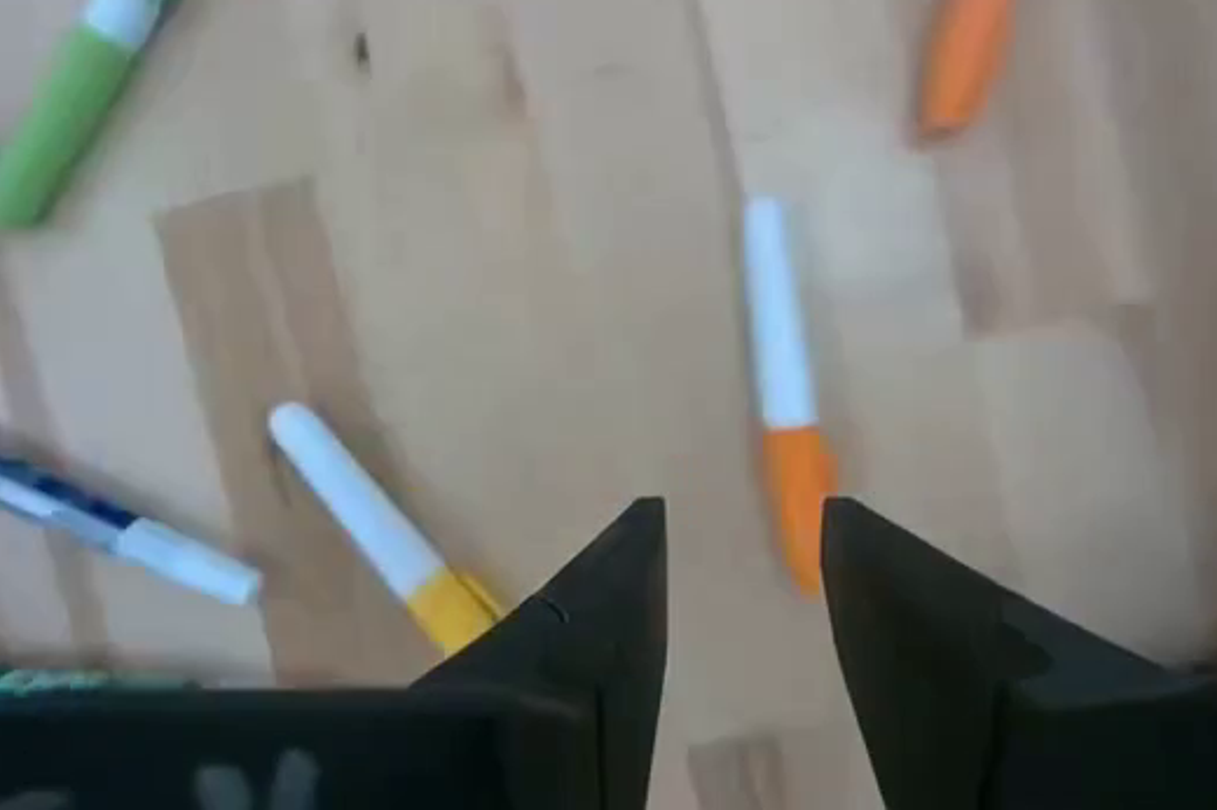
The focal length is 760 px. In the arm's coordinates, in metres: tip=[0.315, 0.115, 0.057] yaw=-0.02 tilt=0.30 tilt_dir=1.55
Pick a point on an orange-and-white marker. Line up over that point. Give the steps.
Orange-and-white marker: pixel (801, 469)
Going straight down, the gripper lands at: (717, 455)
Offset right in the picture ≈ 0.017 m
Offset up in the picture ≈ -0.002 m
Picture right, in the arm's axes = (cos(yaw), sin(yaw)) = (cos(-0.02), sin(-0.02)) = (1.000, -0.020)
Picture up, in the arm's axes = (-sin(yaw), cos(yaw)) = (0.020, 1.000)
Move = offset right · picture right + offset up · picture up = 0.017 · (1.000, -0.020) + (-0.002) · (0.020, 1.000) = (0.017, -0.002) m
Target = tip + move = (0.315, 0.115) + (0.017, -0.002) = (0.332, 0.113) m
Length of the move = √(0.017² + (-0.002)²) = 0.017 m
Lined up before moving (within 0.02 m)? 0.017 < 0.02, so yes
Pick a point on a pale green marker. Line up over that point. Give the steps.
Pale green marker: pixel (78, 92)
Going straight down, the gripper lands at: (717, 455)
Offset right in the picture ≈ -0.141 m
Offset up in the picture ≈ 0.079 m
Picture right, in the arm's axes = (cos(yaw), sin(yaw)) = (cos(-0.02), sin(-0.02)) = (1.000, -0.020)
Picture up, in the arm's axes = (-sin(yaw), cos(yaw)) = (0.020, 1.000)
Move = offset right · picture right + offset up · picture up = -0.141 · (1.000, -0.020) + 0.079 · (0.020, 1.000) = (-0.139, 0.082) m
Target = tip + move = (0.315, 0.115) + (-0.139, 0.082) = (0.176, 0.197) m
Length of the move = √((-0.139)² + 0.082²) = 0.161 m
Lined up before moving (within 0.02 m)? 0.161 ≥ 0.02, so no
